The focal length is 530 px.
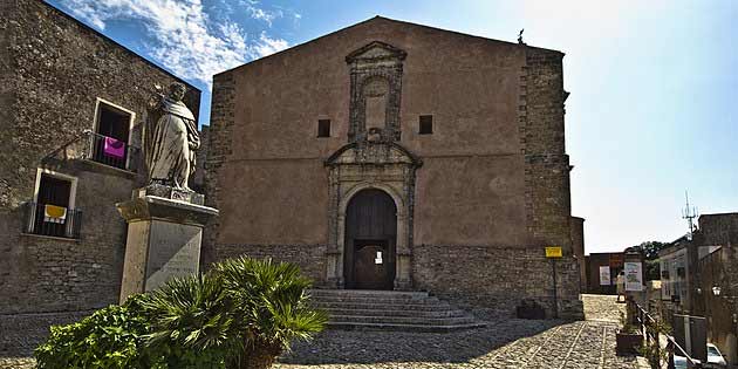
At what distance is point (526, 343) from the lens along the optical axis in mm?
9492

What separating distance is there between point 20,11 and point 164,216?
11.0 metres

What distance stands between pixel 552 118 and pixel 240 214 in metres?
9.69

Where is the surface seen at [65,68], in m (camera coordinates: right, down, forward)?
(-8.16, -3.11, 14.30)

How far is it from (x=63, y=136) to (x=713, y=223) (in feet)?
86.9

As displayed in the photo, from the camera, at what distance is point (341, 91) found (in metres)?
16.7

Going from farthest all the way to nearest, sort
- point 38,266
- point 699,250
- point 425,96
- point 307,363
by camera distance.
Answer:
point 699,250, point 425,96, point 38,266, point 307,363

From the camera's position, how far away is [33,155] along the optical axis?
1339 cm

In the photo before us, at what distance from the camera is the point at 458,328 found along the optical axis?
37.8ft

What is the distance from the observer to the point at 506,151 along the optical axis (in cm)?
1505

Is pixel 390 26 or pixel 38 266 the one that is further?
pixel 390 26

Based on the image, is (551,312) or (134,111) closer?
(551,312)

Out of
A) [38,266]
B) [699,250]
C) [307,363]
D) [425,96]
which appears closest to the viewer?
[307,363]

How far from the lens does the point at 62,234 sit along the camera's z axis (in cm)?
1408

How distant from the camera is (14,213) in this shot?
1283 centimetres

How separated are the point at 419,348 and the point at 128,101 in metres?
12.3

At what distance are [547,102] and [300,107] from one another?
746cm

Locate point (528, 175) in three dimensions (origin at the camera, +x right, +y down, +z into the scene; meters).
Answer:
(4.43, -0.26, 14.75)

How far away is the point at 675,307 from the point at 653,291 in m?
4.84

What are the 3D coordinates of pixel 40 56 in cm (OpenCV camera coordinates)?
(-841, -327, 1362)

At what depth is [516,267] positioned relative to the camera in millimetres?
14344

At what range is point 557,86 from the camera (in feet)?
49.2

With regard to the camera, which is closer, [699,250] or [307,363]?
[307,363]
